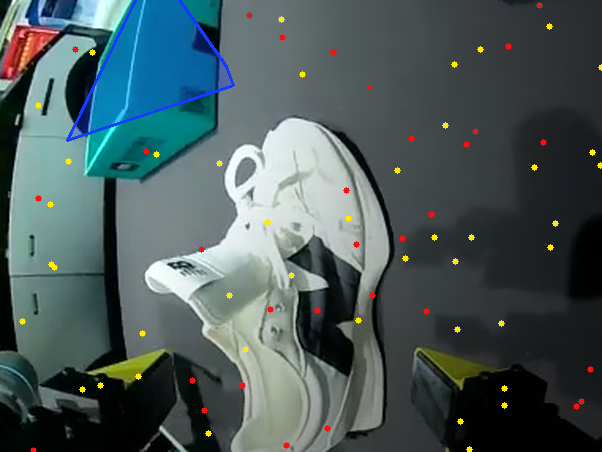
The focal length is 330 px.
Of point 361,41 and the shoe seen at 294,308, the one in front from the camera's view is the shoe seen at 294,308.
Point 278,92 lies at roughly 37.0 centimetres from the camera.
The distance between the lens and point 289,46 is 35.8 centimetres.
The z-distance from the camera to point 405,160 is 25.8 centimetres.
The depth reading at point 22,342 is 165.8 centimetres.
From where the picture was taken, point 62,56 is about 198.0 centimetres away.
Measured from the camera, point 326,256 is 24.3 centimetres away.
